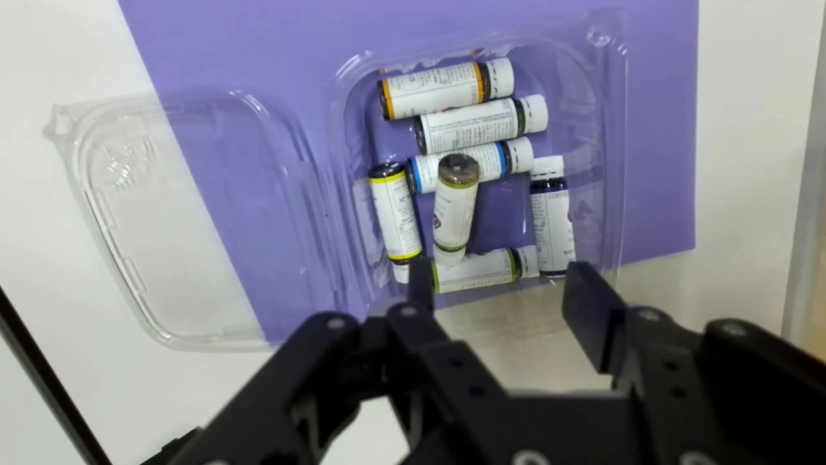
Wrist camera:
Give me a length estimate for the small bottle at [437, 89]. Give it in centimeters. Just the number.
7.9
When you look at this photo, can you tell me which of the two, the small bottle at [437, 89] or the container at [230, 212], is positioned farther away from the camera that took it?
container
Not the length, the width: how wide is the small bottle at [437, 89] in centimeters? Just the number.
2.4
In three-dimensional space, how far apart are the small bottle at [437, 89] and the container at [230, 212] in centimeters? Just the number.
15.7
